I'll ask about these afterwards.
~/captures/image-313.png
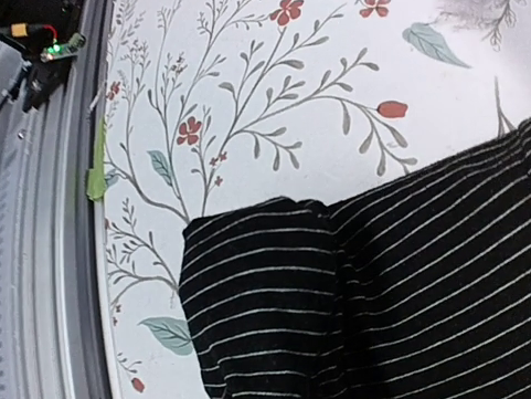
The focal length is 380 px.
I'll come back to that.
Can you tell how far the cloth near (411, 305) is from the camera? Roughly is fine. 9 centimetres.
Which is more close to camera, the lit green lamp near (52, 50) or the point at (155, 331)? The point at (155, 331).
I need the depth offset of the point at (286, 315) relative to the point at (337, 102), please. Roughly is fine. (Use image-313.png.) -6 centimetres.
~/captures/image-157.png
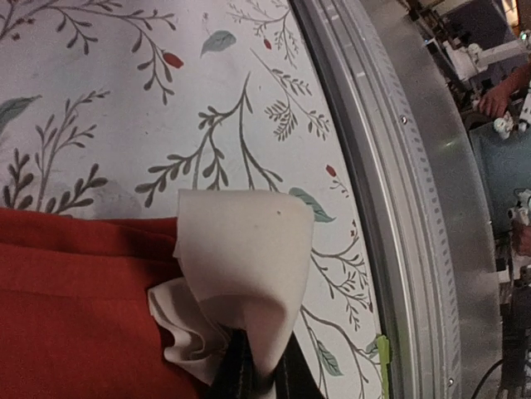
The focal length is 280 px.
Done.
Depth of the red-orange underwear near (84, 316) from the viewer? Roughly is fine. 6 centimetres.
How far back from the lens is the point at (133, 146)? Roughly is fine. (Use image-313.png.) 20 centimetres.
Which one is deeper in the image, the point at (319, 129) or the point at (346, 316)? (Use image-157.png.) The point at (319, 129).
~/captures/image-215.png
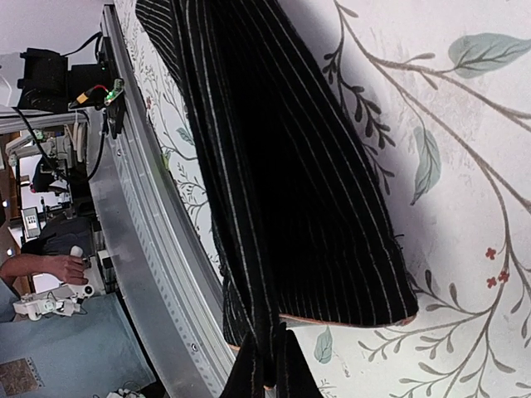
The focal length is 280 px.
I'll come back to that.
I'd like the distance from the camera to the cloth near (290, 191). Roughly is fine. 12 centimetres.
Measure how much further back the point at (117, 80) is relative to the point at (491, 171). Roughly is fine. 24 centimetres.
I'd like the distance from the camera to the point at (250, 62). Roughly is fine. 12 centimetres.
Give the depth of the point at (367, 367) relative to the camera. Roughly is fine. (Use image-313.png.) 9 centimetres.
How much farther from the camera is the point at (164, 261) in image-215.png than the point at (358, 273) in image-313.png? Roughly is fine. 19 centimetres.
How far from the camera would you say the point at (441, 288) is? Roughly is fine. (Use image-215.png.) 9 centimetres.
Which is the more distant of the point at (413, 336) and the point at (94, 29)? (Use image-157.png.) The point at (413, 336).
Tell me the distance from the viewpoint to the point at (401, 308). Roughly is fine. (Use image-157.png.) 18 centimetres.
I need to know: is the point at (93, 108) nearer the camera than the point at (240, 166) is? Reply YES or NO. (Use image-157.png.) YES.
